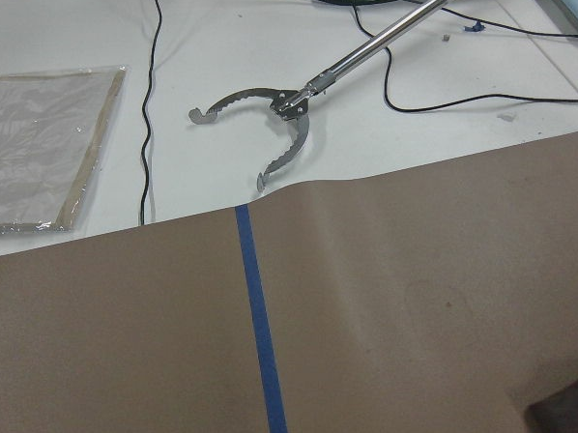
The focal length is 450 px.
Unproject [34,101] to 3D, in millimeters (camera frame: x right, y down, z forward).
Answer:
(-351, -159, 618)

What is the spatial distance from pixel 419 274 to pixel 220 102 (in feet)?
1.19

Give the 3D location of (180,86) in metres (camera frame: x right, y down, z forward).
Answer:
(-0.149, -0.178, 0.617)

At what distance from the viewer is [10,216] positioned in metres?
0.50

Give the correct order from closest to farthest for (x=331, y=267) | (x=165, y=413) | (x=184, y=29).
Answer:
(x=165, y=413), (x=331, y=267), (x=184, y=29)

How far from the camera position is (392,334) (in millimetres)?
282

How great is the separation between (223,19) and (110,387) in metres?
0.59

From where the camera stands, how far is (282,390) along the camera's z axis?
269 mm

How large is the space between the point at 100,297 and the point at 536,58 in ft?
1.92

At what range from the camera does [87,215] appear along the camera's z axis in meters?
0.50

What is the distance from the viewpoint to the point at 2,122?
597 millimetres

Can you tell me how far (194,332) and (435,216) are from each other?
0.619 ft

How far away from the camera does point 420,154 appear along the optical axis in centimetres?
50.5

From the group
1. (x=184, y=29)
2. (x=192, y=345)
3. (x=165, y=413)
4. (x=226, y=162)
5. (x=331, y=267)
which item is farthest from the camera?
(x=184, y=29)

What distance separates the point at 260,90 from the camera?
0.57 m

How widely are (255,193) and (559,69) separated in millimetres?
413

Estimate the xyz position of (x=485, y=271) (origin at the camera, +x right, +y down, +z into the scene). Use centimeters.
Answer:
(13.1, 3.7, 30.0)

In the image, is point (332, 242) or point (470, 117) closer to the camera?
point (332, 242)

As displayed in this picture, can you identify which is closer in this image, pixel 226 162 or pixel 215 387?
pixel 215 387

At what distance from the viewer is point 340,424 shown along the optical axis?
0.26 meters

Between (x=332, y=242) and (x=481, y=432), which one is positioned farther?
(x=332, y=242)

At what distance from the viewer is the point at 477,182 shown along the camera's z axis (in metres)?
0.34

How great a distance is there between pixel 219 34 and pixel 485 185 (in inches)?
19.35
